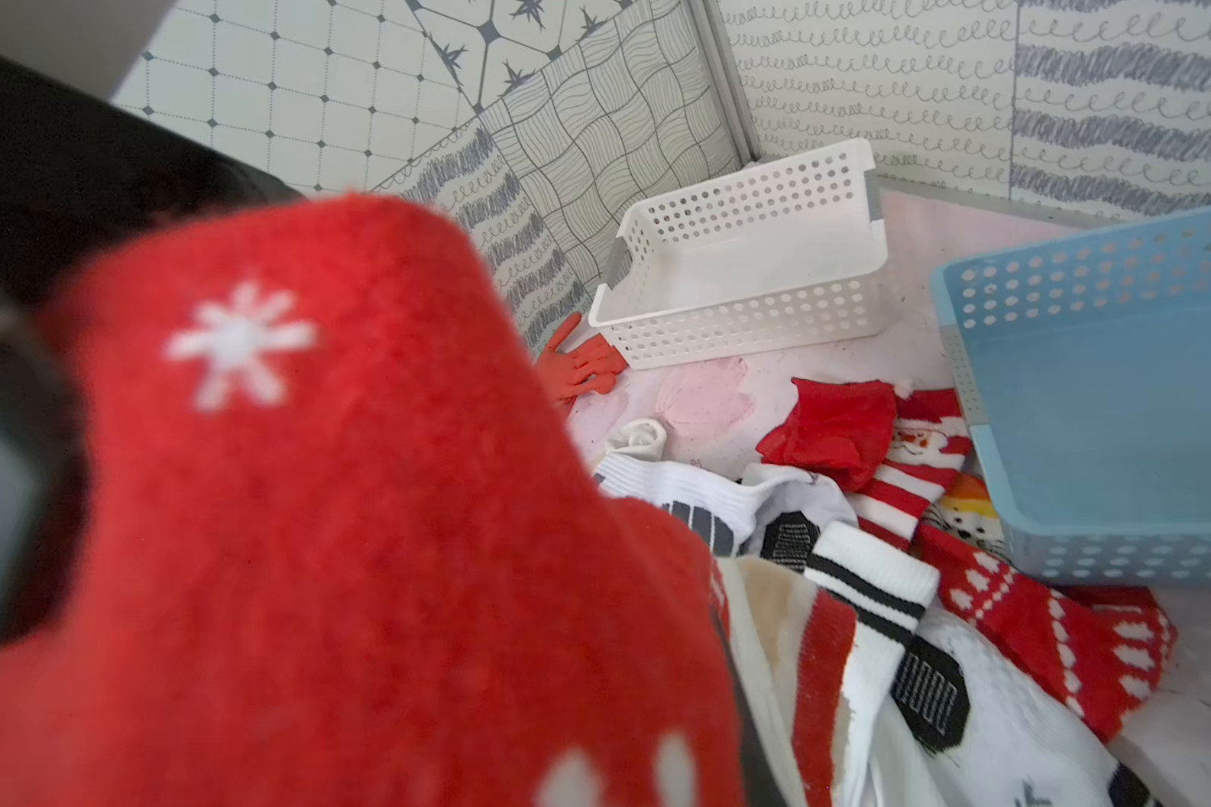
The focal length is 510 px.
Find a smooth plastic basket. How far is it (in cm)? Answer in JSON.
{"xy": [1184, 361], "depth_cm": 36.0}
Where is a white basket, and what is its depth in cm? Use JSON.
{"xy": [746, 258], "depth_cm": 62.9}
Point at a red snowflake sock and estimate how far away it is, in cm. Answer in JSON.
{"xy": [930, 449], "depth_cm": 37.9}
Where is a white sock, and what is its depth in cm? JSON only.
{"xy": [1016, 759], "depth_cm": 25.1}
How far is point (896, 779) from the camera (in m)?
0.251
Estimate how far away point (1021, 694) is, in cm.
26.5
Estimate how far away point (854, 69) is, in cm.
59.2
